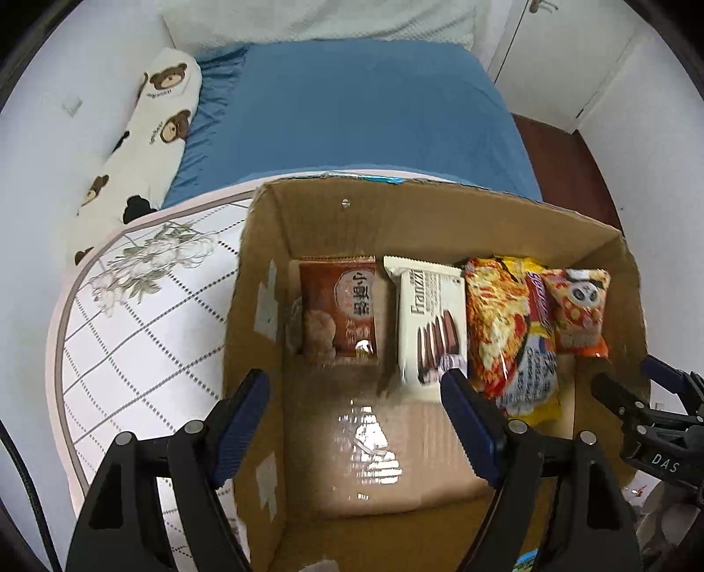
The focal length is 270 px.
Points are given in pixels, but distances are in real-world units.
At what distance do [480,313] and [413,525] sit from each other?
0.183 meters

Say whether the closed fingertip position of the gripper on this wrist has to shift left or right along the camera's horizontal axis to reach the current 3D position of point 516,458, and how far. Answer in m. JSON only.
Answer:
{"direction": "right", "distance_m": 0.046}

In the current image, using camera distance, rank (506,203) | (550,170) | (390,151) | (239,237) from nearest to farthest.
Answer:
(506,203), (239,237), (390,151), (550,170)

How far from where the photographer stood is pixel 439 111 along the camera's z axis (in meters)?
0.654

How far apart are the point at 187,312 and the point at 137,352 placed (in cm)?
6.7

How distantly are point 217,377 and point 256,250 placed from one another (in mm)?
115

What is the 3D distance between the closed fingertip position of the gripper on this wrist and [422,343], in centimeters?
7.5

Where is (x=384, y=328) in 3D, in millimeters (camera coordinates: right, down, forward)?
(25, 23, 211)

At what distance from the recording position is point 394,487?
183 millimetres

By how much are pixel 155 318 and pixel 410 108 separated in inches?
32.11

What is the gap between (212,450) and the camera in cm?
6.3

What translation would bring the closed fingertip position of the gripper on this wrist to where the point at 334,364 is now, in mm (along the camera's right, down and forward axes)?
(-13, 13, 68)

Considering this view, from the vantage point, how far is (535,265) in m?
0.214

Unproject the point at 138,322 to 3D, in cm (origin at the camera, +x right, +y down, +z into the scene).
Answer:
(-19.7, 2.1, 19.2)

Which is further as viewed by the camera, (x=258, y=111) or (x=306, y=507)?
(x=258, y=111)

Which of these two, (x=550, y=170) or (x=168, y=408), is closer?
(x=168, y=408)

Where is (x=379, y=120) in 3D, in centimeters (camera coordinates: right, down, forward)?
(7.4, -49.8, 63.6)

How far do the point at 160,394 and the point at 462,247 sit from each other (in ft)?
0.924

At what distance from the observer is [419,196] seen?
15.0 cm

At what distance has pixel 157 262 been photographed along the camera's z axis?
0.721 feet

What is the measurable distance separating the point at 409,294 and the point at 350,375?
0.247 ft

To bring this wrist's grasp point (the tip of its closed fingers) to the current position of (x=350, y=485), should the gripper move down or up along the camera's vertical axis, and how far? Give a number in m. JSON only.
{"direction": "down", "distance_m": 0.115}

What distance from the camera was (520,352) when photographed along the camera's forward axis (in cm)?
18.3

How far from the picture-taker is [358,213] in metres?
0.165

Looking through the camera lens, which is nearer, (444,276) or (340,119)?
(444,276)

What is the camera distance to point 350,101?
644 millimetres

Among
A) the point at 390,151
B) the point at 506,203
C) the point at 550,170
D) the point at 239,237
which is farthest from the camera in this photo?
the point at 550,170
